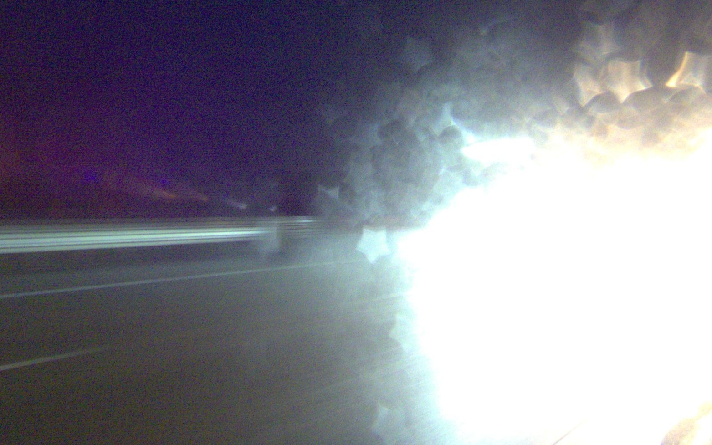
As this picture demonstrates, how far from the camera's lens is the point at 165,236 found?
1215 centimetres

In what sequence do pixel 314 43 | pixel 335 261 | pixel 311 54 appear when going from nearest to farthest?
pixel 314 43 < pixel 311 54 < pixel 335 261

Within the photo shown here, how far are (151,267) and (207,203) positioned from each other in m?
29.3

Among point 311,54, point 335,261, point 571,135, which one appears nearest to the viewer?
point 311,54

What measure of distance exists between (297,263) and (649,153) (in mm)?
18714

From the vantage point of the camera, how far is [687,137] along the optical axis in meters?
59.7

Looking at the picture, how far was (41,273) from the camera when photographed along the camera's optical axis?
397 inches

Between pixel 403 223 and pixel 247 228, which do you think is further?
pixel 403 223

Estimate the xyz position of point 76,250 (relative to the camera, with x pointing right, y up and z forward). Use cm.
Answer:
(-683, -68, 1062)

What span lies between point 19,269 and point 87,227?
1.65 metres

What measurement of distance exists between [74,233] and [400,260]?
329 inches

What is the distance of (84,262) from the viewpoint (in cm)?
1160

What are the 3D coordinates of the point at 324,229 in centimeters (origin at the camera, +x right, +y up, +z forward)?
(-116, -23, 1629)

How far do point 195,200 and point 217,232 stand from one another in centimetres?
2793

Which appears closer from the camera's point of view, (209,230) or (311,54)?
(311,54)

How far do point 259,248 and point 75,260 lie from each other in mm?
6007

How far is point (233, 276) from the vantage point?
919 centimetres

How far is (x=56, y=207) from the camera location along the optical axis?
405 inches

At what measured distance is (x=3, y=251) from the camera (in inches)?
377

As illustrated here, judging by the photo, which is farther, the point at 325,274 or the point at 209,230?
the point at 209,230

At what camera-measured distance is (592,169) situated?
16.8m

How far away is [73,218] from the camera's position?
10.6m

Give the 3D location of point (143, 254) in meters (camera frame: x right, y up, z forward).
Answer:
(-6.58, -0.97, 13.56)
